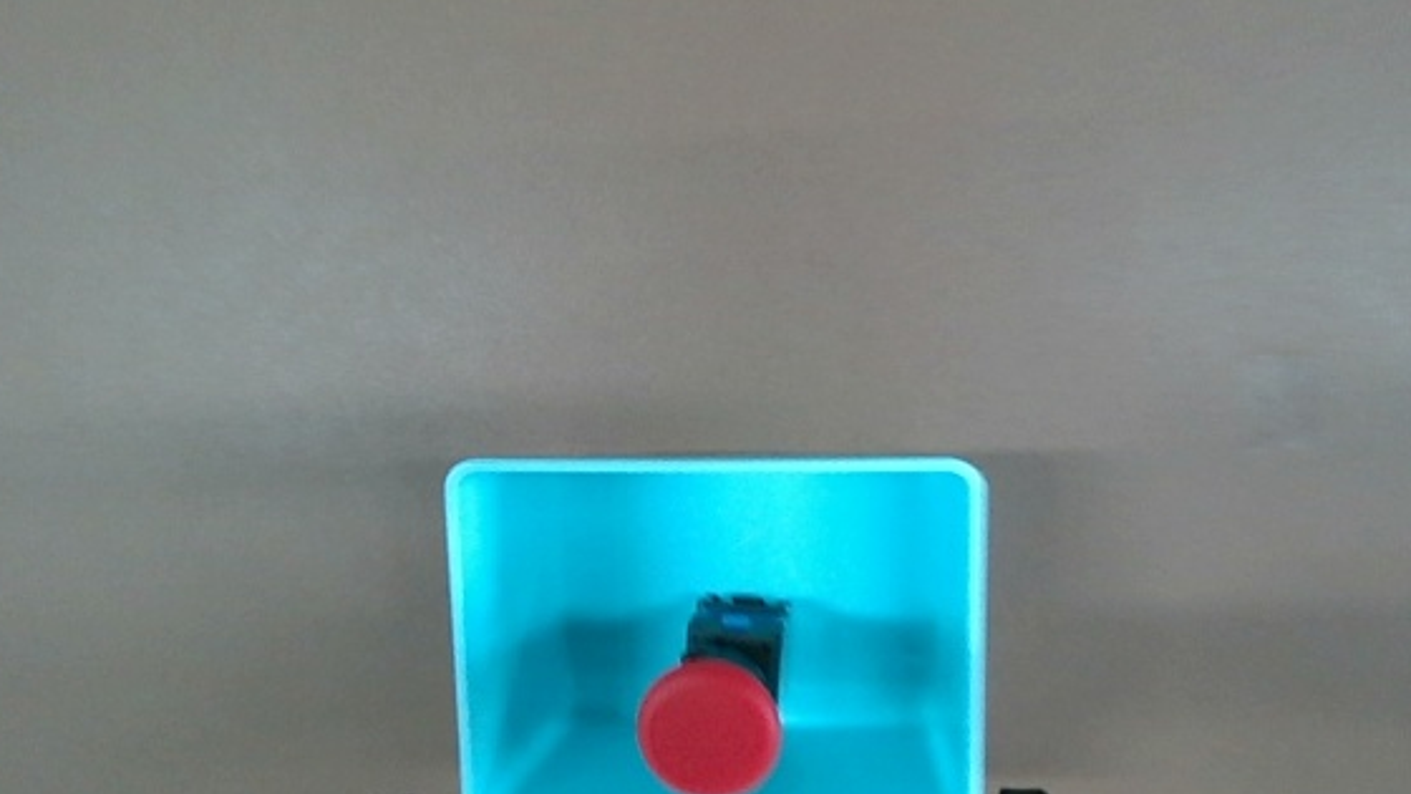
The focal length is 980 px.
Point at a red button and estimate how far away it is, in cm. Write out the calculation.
Location: (709, 719)
Edges: (660, 680), (761, 782)
Size in pixels = √((761 − 660)² + (782 − 680)²) = 144 px
Real size ≈ 3.8 cm
Distance from the camera = focal length × real size ÷ size in pixels = 980 × 3.8 ÷ 144 = 25.9 cm
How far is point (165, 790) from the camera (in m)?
0.359
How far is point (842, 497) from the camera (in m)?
0.322
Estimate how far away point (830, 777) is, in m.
0.300
